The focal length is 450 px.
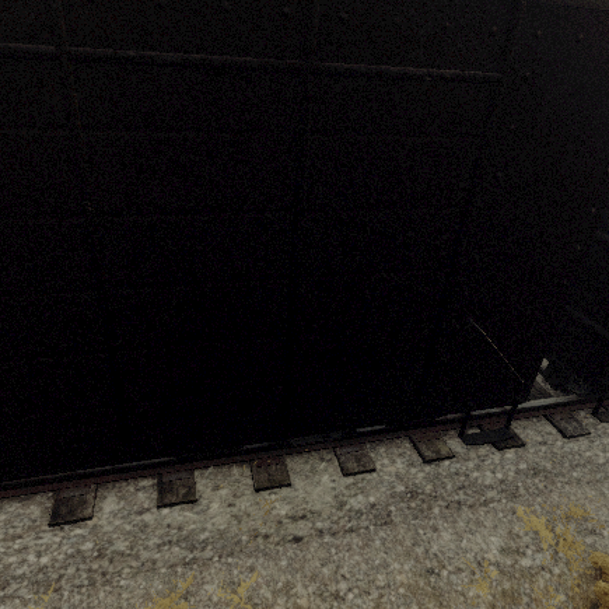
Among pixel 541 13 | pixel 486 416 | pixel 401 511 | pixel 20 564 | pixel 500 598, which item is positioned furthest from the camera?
pixel 486 416

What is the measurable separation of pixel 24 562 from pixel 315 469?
300cm

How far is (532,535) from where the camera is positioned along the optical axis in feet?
16.3

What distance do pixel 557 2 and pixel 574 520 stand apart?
5132 mm

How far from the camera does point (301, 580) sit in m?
4.35

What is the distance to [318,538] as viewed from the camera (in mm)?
4722

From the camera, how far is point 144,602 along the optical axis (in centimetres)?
406

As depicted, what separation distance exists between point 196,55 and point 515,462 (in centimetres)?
563

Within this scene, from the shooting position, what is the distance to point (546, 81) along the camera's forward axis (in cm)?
309

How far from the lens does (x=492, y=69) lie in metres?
2.94

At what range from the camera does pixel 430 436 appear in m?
5.82

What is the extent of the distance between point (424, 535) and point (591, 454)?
8.74ft

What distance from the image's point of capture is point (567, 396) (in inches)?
254

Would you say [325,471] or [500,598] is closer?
[500,598]

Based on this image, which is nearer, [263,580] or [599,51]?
[599,51]

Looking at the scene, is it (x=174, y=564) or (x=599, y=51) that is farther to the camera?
(x=174, y=564)

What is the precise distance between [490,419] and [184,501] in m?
4.07

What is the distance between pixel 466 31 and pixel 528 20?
1.42 feet

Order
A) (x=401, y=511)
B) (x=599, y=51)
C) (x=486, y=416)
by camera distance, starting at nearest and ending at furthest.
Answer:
1. (x=599, y=51)
2. (x=401, y=511)
3. (x=486, y=416)

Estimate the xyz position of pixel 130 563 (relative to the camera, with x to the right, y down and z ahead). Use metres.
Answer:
(-1.67, 2.48, 4.29)

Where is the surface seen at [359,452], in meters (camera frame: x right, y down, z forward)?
(0.65, 1.81, 5.49)

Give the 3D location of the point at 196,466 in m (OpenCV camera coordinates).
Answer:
(-1.24, 1.85, 5.10)

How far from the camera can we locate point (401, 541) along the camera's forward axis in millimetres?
4779
